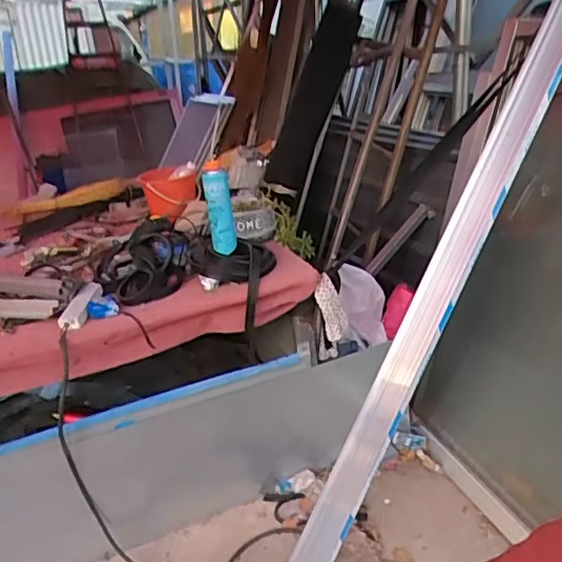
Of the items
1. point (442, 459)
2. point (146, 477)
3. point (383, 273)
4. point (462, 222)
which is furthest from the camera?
point (383, 273)

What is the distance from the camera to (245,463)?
195.9cm

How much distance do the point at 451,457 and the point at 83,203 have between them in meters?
1.778

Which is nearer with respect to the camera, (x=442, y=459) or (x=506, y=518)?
(x=506, y=518)

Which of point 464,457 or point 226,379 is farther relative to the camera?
point 464,457

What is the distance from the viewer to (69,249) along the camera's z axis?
80.59 inches

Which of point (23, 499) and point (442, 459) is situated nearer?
point (23, 499)

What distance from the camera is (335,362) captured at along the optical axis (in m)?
1.938

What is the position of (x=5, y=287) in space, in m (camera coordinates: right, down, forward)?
(-0.803, 0.018, 1.745)

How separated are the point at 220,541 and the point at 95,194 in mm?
1517

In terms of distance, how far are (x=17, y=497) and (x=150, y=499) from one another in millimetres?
371

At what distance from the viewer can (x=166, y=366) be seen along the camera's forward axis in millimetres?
2343

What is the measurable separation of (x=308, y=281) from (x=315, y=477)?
2.137 ft

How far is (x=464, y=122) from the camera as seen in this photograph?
53.80 inches

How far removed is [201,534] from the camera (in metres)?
1.793

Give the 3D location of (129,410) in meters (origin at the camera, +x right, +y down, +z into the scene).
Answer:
(-0.419, 0.358, 1.653)

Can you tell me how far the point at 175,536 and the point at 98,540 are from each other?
0.749 feet

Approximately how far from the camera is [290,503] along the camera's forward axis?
72.72 inches

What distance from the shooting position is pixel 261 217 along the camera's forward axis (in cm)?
191.3

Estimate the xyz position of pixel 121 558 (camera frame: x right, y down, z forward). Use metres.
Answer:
(-0.446, 0.774, 1.667)

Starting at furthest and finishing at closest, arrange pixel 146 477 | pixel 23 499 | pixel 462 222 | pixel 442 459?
pixel 442 459 > pixel 146 477 > pixel 23 499 > pixel 462 222

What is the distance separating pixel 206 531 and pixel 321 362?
2.018 ft

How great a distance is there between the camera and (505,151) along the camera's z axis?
122.2 cm
